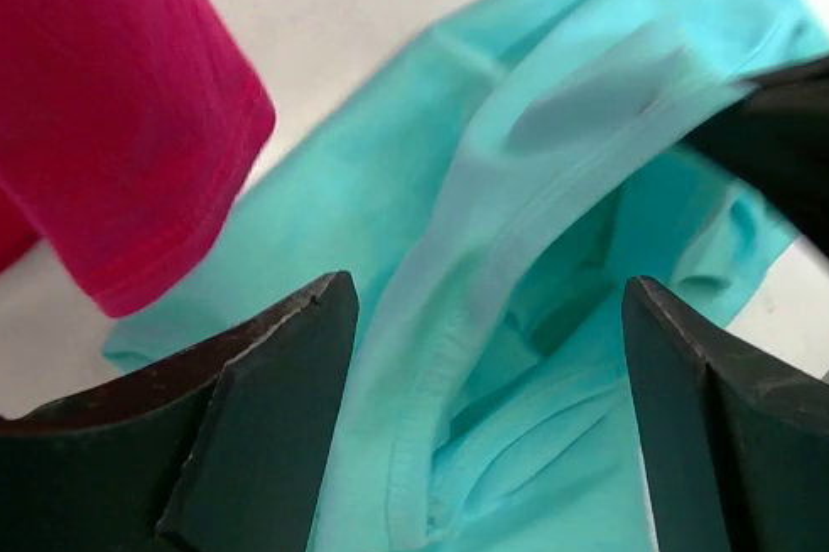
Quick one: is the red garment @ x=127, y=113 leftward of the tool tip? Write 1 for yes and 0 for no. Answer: 1
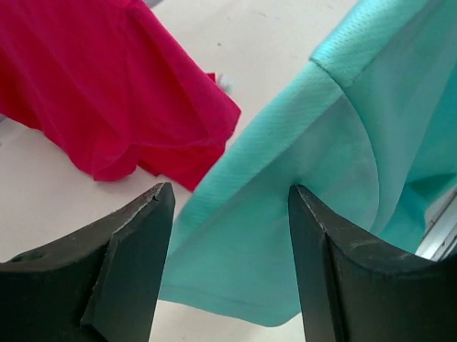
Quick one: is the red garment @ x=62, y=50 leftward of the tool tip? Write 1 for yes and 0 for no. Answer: 1
